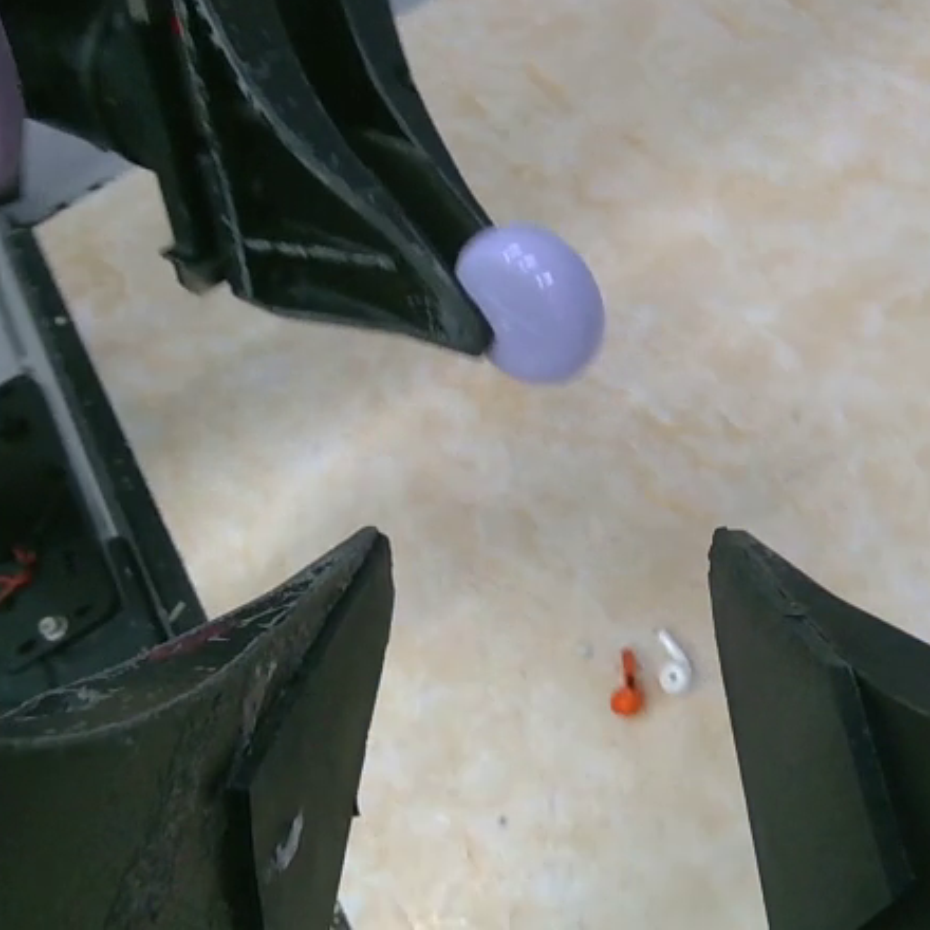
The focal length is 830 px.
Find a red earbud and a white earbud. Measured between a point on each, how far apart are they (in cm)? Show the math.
Red earbud: at (626, 690), depth ≈ 40.7 cm
White earbud: at (673, 664), depth ≈ 41.0 cm
Gap across the image ≈ 2.6 cm
Depth gap = 41.0 - 40.7 = 0.3 cm
Distance = √(gap across the image² + depth gap²) = √(2.6² + 0.3²) = 2.6 cm
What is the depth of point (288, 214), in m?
0.25
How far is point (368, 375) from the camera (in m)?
0.52
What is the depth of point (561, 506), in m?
0.47
